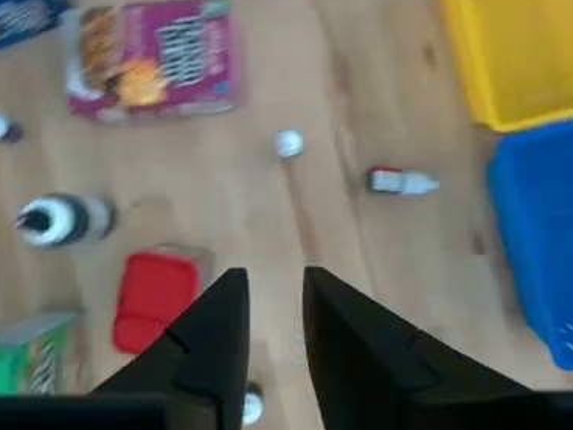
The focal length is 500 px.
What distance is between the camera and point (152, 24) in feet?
1.122

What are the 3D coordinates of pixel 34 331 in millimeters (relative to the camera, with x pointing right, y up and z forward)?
(-169, -78, 323)

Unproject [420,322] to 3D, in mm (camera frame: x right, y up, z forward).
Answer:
(99, -80, 390)

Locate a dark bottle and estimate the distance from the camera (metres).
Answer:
(62,219), 0.291 metres

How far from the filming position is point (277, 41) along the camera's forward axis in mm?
386

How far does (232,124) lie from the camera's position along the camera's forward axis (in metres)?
0.386

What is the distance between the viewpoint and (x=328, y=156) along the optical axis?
388 millimetres

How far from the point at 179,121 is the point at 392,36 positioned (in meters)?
0.174

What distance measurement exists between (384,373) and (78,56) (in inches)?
13.55

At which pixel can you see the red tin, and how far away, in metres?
(157, 301), 0.304 metres

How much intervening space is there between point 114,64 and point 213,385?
327 mm

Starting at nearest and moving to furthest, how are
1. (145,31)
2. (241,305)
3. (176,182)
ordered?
(241,305), (145,31), (176,182)

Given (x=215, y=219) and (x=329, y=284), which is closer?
(x=329, y=284)

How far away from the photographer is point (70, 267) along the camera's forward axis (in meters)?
0.382

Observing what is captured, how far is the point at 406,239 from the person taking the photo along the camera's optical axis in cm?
38.9

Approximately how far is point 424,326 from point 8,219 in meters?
0.334

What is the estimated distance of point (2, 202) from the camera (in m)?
0.380

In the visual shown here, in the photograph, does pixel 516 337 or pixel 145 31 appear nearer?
pixel 145 31

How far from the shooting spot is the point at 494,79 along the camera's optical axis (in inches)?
15.34
